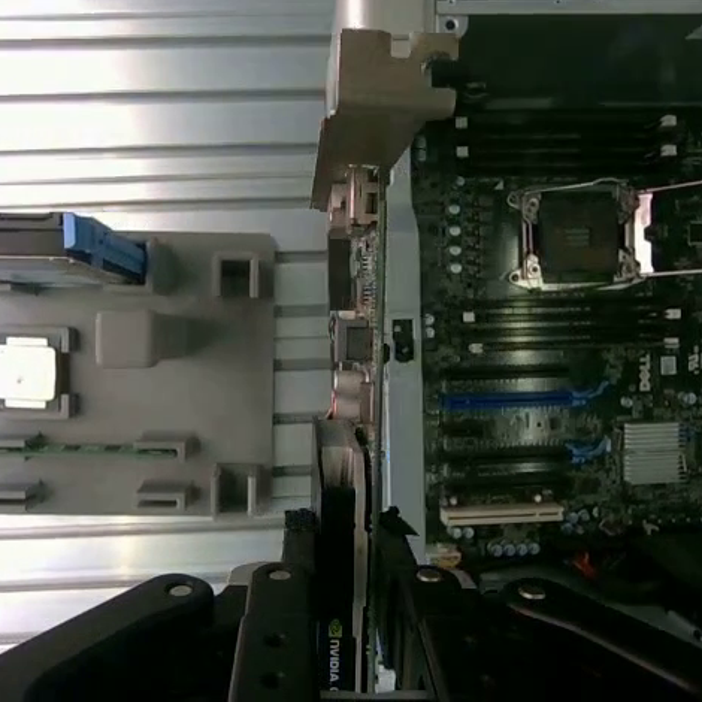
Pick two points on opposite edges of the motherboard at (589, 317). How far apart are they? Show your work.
Physical size ≈ 30.7 cm
Endpoints: (589, 114), (589, 536)
Size in pixels = 536 - 114 = 422 px
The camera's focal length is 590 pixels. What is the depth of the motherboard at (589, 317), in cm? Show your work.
Depth = focal length · physical size / size in pixels = 590 · 30.7 / 422 = 42.9 cm
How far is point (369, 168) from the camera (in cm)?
13.6
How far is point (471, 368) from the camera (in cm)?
42.3
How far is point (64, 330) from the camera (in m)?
0.42
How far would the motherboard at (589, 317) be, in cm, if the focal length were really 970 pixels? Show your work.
Depth = focal length · physical size / size in pixels = 970 · 30.7 / 422 = 70.6 cm
